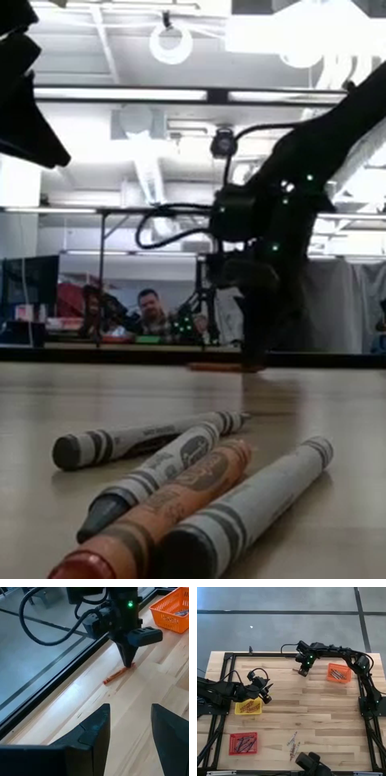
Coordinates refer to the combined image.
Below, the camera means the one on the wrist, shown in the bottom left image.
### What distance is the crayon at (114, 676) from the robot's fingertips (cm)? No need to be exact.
roughly 29 cm

